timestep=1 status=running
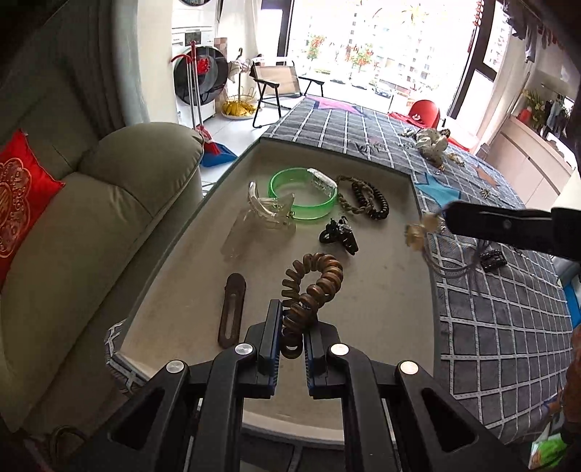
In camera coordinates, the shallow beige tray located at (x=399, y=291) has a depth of 7.4 inches.
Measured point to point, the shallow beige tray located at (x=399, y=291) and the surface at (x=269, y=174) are 7.8 inches apart.
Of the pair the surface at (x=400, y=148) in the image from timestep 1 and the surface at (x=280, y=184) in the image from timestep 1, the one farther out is the surface at (x=400, y=148) in the image from timestep 1.
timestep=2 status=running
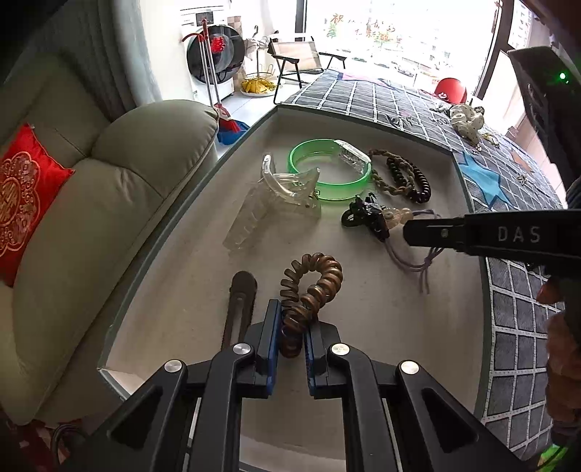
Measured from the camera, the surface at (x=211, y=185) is 6.1 inches away.
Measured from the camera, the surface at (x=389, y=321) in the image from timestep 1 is 6.6 inches away.
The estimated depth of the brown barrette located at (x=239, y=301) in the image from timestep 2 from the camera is 5.2 inches.
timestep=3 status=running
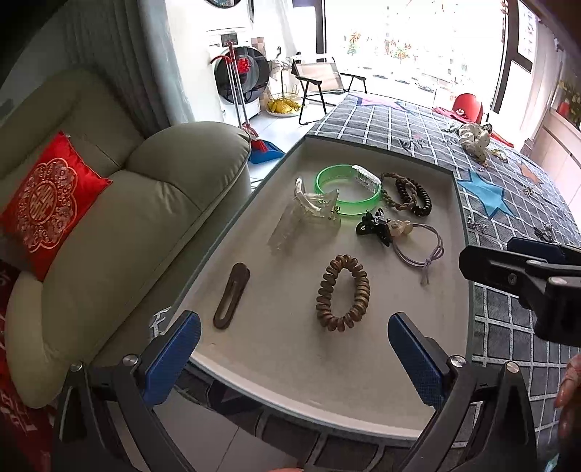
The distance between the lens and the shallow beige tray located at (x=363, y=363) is 5.6 inches.
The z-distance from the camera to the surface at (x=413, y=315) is 6.3 inches.
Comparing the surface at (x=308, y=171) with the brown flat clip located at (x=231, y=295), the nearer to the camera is the brown flat clip located at (x=231, y=295).
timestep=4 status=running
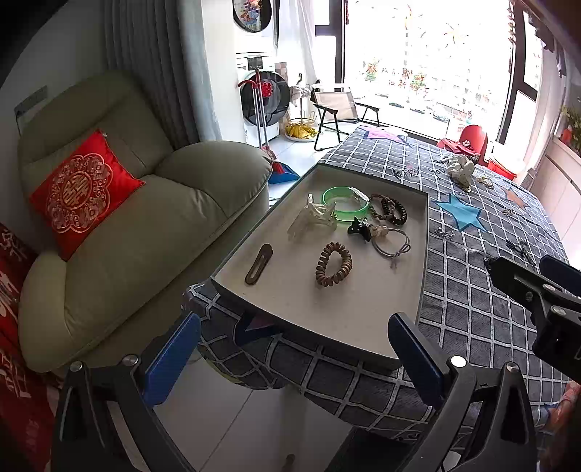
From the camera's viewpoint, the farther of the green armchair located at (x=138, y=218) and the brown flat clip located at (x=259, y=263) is the green armchair.
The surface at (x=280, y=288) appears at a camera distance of 10.0 inches.
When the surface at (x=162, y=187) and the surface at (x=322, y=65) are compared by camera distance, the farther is the surface at (x=322, y=65).
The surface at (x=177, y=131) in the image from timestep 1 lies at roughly 17.4 inches from the camera.
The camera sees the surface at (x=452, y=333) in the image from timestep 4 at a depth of 7.8 inches.
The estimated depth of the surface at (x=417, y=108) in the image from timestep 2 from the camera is 13.5 inches.
